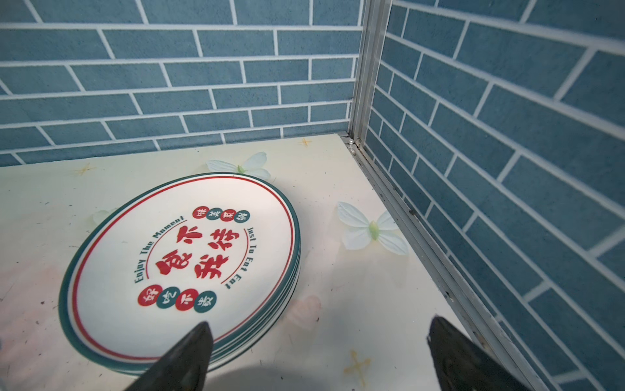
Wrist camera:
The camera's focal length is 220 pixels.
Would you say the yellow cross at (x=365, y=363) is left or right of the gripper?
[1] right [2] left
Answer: 1
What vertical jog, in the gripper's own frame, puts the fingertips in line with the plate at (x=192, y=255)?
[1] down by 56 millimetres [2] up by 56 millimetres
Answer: 1
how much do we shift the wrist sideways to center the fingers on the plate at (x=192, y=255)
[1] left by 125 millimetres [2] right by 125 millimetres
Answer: 1
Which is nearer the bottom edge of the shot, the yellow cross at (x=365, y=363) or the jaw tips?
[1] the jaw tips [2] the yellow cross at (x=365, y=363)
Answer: 2
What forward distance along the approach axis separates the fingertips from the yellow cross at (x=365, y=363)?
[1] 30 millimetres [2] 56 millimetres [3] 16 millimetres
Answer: 2
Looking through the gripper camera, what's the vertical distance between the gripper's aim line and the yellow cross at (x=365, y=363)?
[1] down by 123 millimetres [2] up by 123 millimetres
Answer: 1
